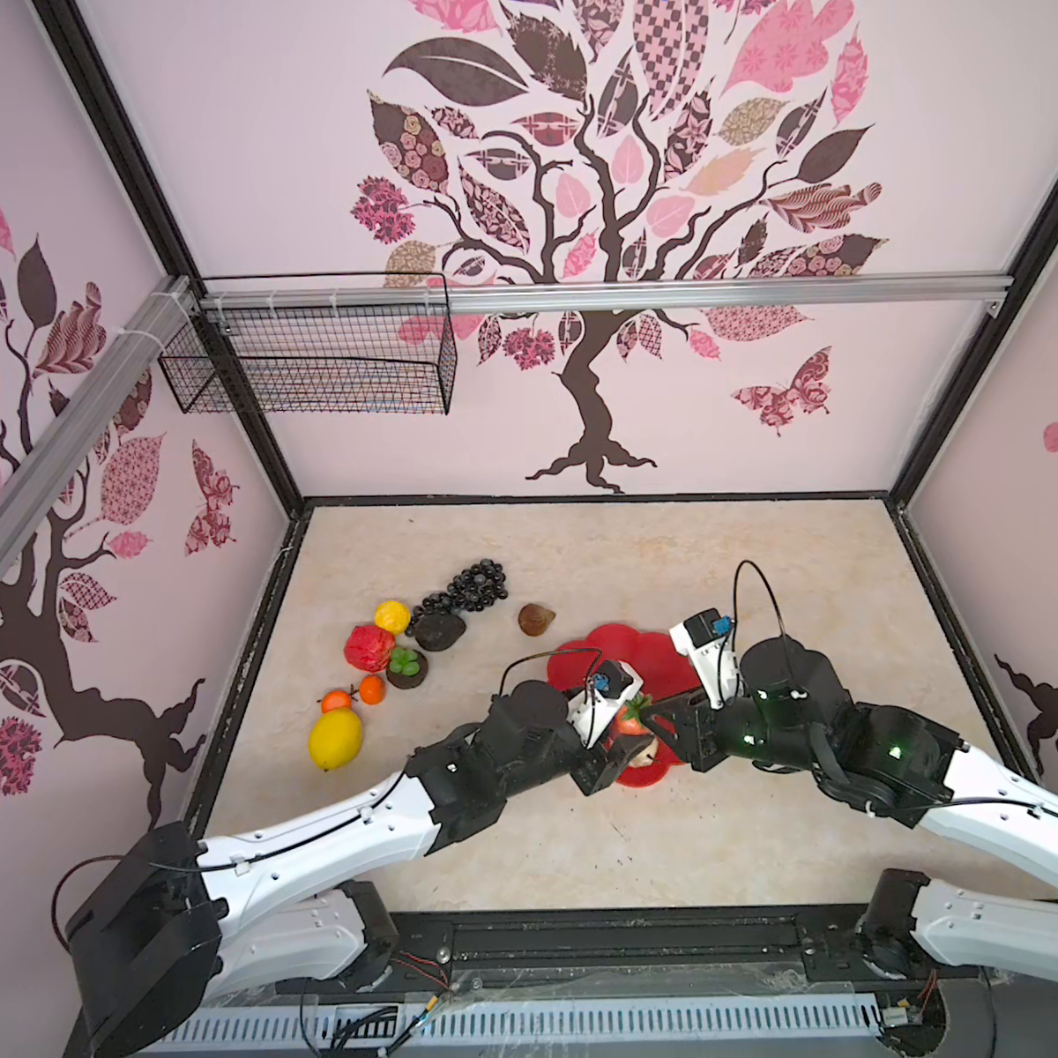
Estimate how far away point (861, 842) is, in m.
0.838
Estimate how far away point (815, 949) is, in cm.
75.0
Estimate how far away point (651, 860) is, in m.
0.829
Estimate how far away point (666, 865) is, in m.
0.820
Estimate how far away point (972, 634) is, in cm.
108.8
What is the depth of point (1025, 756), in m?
0.961
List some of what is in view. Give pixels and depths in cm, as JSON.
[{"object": "dark avocado", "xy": [436, 632], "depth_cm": 98.5}, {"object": "dark grape bunch", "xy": [482, 585], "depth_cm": 105.8}, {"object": "black wire basket", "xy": [230, 361], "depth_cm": 100.2}, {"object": "small yellow fruit", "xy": [393, 615], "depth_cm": 101.1}, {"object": "brown green fig", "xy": [532, 619], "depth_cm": 101.6}]
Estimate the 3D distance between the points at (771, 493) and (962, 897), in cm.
81.3
